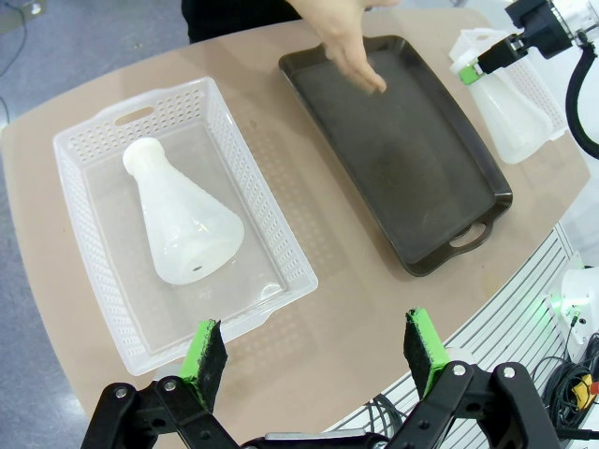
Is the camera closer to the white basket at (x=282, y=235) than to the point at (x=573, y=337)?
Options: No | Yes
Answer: Yes
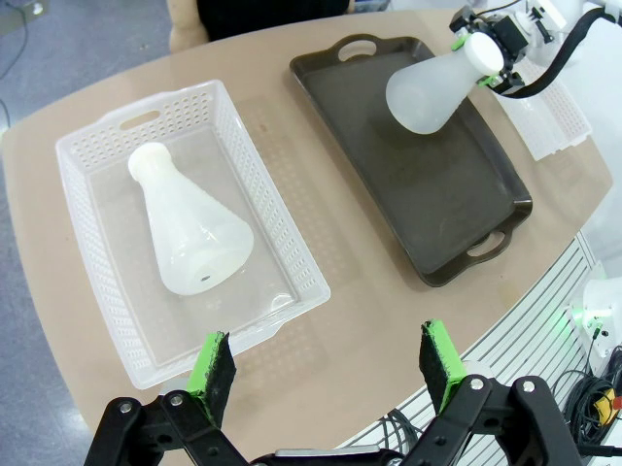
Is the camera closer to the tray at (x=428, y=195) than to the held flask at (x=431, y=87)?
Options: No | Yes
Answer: No
